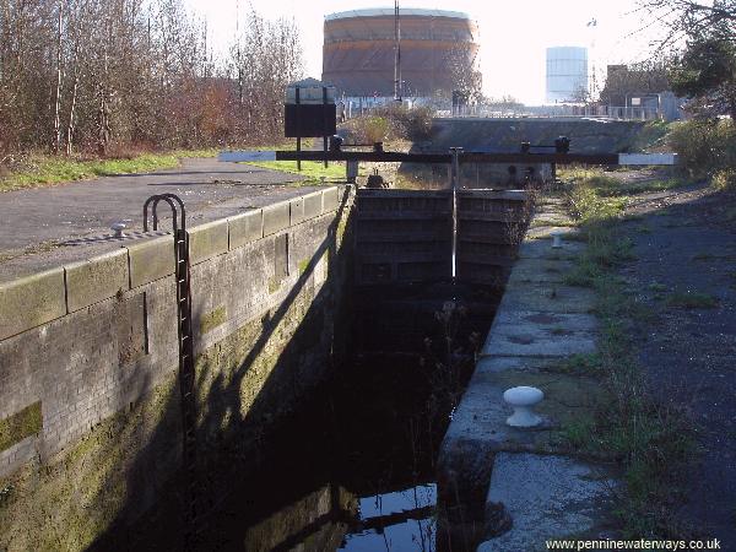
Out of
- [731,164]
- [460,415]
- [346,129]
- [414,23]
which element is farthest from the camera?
[414,23]

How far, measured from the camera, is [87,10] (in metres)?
20.9

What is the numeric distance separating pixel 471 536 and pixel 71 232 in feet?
16.4

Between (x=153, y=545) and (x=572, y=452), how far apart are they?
345 cm

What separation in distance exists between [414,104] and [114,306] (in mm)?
38155

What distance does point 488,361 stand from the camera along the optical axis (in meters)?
6.54

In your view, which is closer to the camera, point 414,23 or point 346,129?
point 346,129

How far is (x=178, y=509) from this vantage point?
23.3ft

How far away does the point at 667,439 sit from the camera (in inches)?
179

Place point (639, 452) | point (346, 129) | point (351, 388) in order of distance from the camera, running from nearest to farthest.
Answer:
point (639, 452) → point (351, 388) → point (346, 129)

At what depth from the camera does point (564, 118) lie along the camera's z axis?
1590 inches

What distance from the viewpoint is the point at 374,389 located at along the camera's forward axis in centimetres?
1176

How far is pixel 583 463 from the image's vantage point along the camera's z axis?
451cm

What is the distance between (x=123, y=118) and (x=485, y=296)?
958 centimetres

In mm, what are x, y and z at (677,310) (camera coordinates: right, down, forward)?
(2629, 297, 7746)

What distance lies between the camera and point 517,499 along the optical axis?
4.18 meters

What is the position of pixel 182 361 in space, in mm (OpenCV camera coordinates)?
(-1438, 660, 7062)

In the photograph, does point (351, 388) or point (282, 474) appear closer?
point (282, 474)

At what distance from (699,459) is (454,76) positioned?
58439 millimetres

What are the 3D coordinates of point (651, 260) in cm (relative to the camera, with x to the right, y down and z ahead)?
(324, -17, 1040)

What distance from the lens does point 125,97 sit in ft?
68.1

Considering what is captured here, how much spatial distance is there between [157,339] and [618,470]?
12.5 feet

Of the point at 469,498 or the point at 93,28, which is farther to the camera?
the point at 93,28
